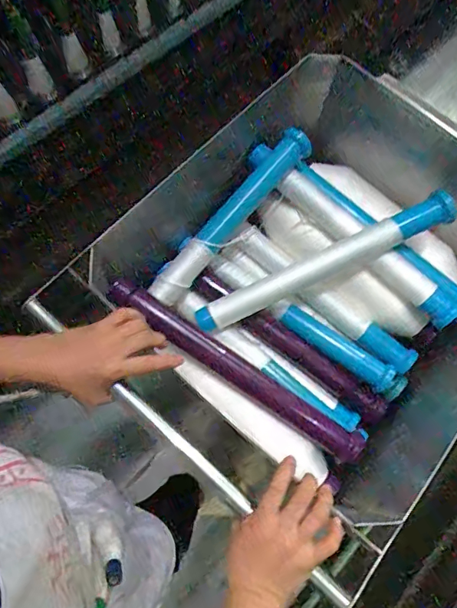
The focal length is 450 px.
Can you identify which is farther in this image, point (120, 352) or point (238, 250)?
point (238, 250)

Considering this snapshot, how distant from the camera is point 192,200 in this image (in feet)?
2.17

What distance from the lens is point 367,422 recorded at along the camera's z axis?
0.76 metres

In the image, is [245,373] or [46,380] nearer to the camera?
[46,380]

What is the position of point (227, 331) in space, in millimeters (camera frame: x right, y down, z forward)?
(-2, 46, 751)

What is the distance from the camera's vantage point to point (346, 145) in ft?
2.83

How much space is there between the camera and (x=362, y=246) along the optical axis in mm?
724

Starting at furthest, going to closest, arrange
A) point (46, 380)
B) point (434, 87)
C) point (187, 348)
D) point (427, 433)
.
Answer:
point (434, 87) > point (427, 433) > point (187, 348) > point (46, 380)

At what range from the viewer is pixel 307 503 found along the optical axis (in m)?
0.47

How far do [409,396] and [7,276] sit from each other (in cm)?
64.2

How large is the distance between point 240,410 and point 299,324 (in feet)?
0.65

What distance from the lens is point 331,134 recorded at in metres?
0.83

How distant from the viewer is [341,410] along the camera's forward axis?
2.496ft

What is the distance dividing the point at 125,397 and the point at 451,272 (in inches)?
23.84

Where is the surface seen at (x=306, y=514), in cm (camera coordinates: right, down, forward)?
(8.2, 22.1, 46.9)

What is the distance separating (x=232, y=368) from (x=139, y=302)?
0.566ft

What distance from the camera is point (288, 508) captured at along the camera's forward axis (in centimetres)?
47.4

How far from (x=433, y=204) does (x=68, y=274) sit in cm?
54.2

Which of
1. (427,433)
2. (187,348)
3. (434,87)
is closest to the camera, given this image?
(187,348)

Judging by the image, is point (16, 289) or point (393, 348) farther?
point (393, 348)

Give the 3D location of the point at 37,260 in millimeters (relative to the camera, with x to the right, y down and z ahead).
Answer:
(-208, -47, 486)

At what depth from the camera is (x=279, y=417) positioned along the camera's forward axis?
0.69 metres

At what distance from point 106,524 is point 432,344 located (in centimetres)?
58.6
